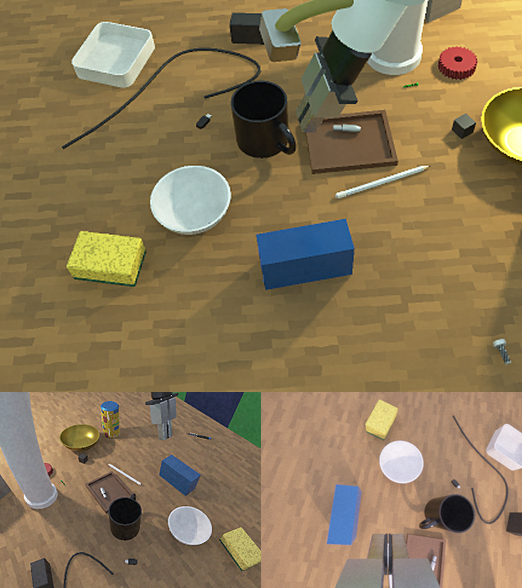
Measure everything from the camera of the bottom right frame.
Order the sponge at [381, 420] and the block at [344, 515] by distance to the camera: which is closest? The block, I think.
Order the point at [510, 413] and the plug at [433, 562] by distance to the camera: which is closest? The plug at [433, 562], I think.
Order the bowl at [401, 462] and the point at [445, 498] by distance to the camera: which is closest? The point at [445, 498], I think.
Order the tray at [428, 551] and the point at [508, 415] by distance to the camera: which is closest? The tray at [428, 551], I think.
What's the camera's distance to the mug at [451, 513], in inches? About 13.5 in.
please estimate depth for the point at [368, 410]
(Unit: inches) Depth: 14.4 in.
